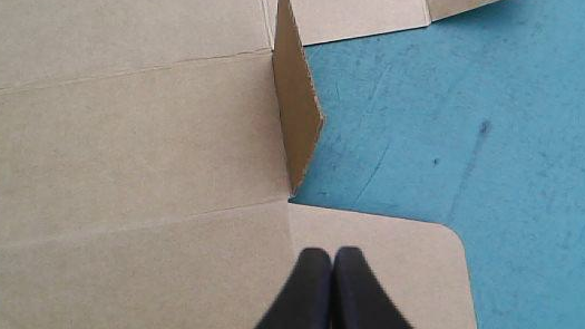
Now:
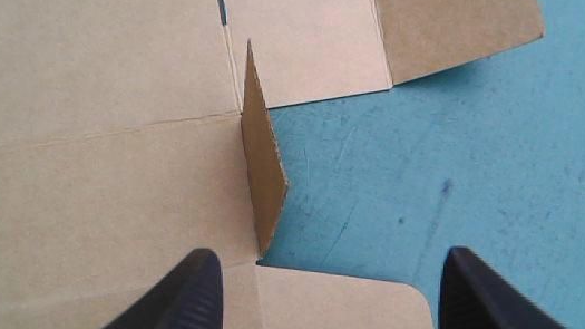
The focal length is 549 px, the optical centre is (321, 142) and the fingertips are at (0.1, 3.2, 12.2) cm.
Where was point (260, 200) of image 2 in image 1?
[292, 137]
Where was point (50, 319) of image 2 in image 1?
[86, 251]
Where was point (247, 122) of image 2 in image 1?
[280, 58]
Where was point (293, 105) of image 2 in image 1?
[326, 43]
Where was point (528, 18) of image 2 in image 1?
out of view
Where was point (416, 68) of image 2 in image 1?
[456, 3]
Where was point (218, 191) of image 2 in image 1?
[250, 129]
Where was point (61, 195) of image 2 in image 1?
[93, 132]
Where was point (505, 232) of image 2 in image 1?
[544, 174]
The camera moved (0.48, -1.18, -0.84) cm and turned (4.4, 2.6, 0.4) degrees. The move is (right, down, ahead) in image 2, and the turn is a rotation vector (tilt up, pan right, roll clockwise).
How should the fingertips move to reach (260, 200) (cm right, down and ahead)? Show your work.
Match in image 1: (292, 137)
Lens distortion: small
With the camera's turn undone = (292, 137) rotated by (-4.4, -2.6, -0.4) degrees = (267, 180)
Parallax in y = 180 - 200 = -20 px
Pixels from centre = 180 - 142 = 38 px
Depth = (focal length * move down - pixels from centre * move ahead) / parallax = (549 * (-1.18) - 38 * (-0.84)) / (-20) = (-647.82 - (-31.92)) / (-20) = -615.9 / (-20) = 30.8 cm
Right of the camera = (x - centre x) * depth / focal length = (260 - 321) * 30.8 / 549 = -3.4 cm
Down from the camera = (y - centre y) * depth / focal length = (200 - 142) * 30.8 / 549 = 3.3 cm
Offset = (right, down, depth) - fingertips = (-3.4, 3.3, 30.8) - (0.1, 3.2, 12.2) = (-3.5, 0.1, 18.6) cm
Is that point where the fingertips would close? no
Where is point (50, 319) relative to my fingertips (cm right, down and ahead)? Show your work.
Match in image 1: (86, 251)
Lens distortion: small, but there's too little parallax to triangulate reliably
Depth by eye: about 32.1 cm
Right of the camera: about -15.7 cm
Down from the camera: about 10.2 cm
Offset = (right, down, depth) - fingertips = (-15.7, 10.2, 32.1) - (0.1, 3.2, 12.2) = (-15.8, 7.0, 19.9) cm
Is that point where the fingertips would close? no
